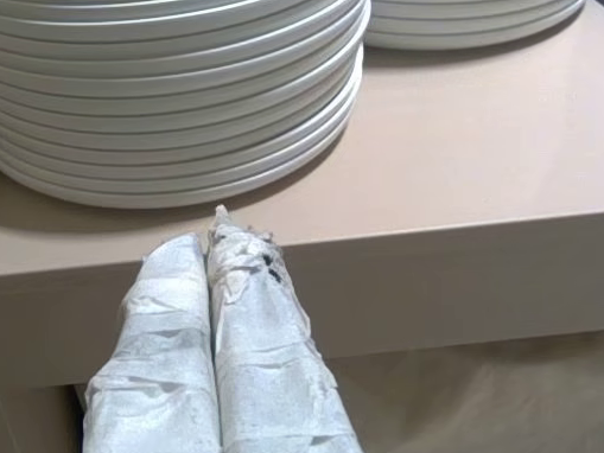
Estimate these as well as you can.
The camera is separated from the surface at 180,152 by 379 millimeters.
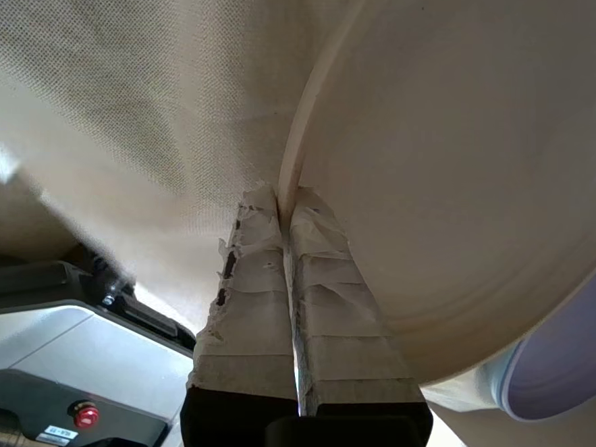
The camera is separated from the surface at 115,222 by 190 millimeters.
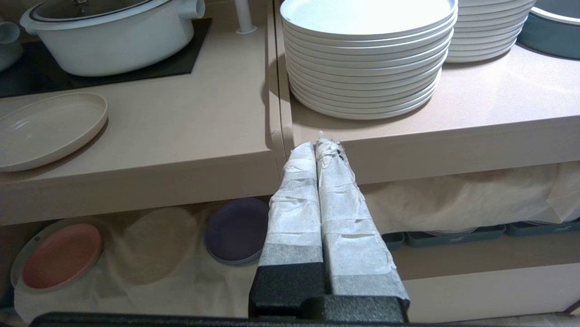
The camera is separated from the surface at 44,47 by 780 millimeters.
